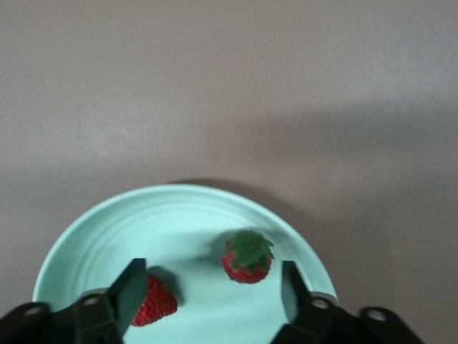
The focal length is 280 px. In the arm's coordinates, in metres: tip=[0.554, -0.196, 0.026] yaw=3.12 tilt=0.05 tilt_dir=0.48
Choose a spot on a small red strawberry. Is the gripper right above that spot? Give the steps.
Small red strawberry: at (247, 258)
Spot straight below the gripper: (217, 262)
Offset right in the picture ~ 0.020 m
Offset up in the picture ~ 0.013 m
Picture right, in the arm's axes = (cos(yaw), sin(yaw)) = (cos(3.12), sin(3.12)) = (-1.000, 0.022)
Picture up, in the arm's axes = (-sin(yaw), cos(yaw)) = (-0.022, -1.000)
Move = offset right * picture right + offset up * picture up = 0.020 * (-1.000, 0.022) + 0.013 * (-0.022, -1.000) = (-0.020, -0.013) m
New position = tip + move = (0.554, -0.196) + (-0.020, -0.013) = (0.534, -0.209) m
Length of the move = sqrt((-0.020)**2 + (-0.013)**2) = 0.024 m
Lined up (within 0.02 m)? 0.024 >= 0.02, so no
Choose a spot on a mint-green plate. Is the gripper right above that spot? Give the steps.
Mint-green plate: at (177, 226)
Spot straight below the gripper: (217, 262)
Offset right in the picture ~ -0.027 m
Offset up in the picture ~ 0.026 m
Picture right, in the arm's axes = (cos(yaw), sin(yaw)) = (cos(3.12), sin(3.12)) = (-1.000, 0.022)
Picture up, in the arm's axes = (-sin(yaw), cos(yaw)) = (-0.022, -1.000)
Move = offset right * picture right + offset up * picture up = -0.027 * (-1.000, 0.022) + 0.026 * (-0.022, -1.000) = (0.026, -0.027) m
New position = tip + move = (0.554, -0.196) + (0.026, -0.027) = (0.580, -0.223) m
Length of the move = sqrt(0.026**2 + (-0.027)**2) = 0.037 m
Lined up (within 0.02 m)? 0.037 >= 0.02, so no
